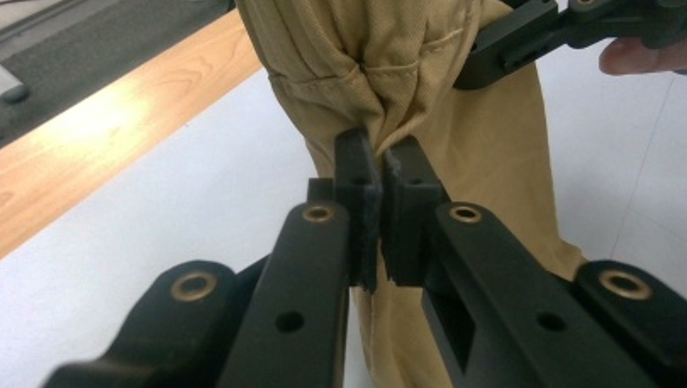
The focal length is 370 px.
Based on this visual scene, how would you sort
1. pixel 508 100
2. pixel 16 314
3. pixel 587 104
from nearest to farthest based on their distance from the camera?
pixel 508 100 < pixel 16 314 < pixel 587 104

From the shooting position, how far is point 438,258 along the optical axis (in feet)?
0.255

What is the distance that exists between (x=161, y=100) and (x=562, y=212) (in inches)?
13.04

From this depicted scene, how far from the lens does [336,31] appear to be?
0.097 meters

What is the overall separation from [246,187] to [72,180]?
13.3 centimetres

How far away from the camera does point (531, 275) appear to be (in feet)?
0.199

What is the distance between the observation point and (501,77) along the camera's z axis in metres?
0.141

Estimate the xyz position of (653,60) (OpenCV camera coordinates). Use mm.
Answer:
(117, -51, 137)

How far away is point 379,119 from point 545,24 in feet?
0.243

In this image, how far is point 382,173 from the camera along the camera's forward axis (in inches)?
4.07

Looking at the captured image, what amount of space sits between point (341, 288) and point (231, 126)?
0.803 ft

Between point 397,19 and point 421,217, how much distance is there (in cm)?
5.2

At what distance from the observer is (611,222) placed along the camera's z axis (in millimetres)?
263

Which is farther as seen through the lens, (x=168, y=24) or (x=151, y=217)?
(x=168, y=24)

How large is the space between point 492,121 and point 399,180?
9.3cm

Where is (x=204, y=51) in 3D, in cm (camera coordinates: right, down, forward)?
(-13.3, -13.6, 35.0)

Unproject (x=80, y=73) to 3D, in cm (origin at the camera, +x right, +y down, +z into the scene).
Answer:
(-81.6, -37.4, 114.0)

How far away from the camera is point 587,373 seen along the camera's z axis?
0.146 feet

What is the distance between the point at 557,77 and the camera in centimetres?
34.3

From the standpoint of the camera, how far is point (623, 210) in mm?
269

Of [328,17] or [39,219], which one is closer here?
[328,17]

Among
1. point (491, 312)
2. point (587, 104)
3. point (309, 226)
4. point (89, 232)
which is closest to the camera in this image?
point (491, 312)

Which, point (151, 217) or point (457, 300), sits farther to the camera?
point (151, 217)
